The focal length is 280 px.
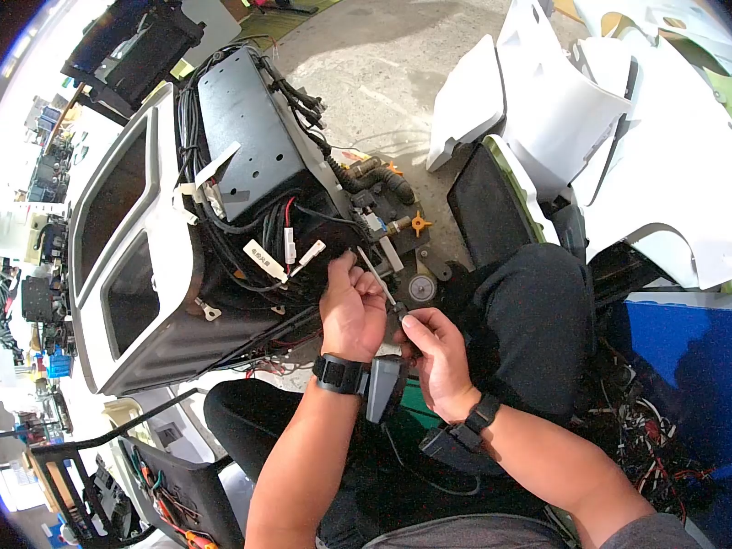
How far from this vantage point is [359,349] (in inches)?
11.09

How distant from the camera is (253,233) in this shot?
228mm

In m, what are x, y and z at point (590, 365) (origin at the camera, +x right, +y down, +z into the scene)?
(0.469, 0.186, 0.431)

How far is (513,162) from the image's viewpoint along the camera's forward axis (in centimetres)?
44.8

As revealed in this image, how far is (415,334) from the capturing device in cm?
28.6

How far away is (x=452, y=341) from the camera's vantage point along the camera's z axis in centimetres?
28.9

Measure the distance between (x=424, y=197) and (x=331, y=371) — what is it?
2.184 ft

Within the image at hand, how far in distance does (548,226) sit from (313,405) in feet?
1.552

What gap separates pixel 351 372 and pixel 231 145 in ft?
0.821

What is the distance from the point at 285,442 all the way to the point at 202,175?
27.5 cm

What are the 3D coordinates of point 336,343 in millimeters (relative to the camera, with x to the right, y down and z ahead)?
(-30, 70, 281)

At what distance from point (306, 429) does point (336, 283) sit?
15.4 centimetres

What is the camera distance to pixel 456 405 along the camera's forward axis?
25.6 centimetres

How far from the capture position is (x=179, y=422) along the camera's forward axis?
2.938 ft

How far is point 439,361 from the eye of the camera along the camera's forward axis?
0.264 metres

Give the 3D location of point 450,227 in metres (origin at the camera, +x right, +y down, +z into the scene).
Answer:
(0.240, -0.135, 0.774)

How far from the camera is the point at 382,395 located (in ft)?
0.828
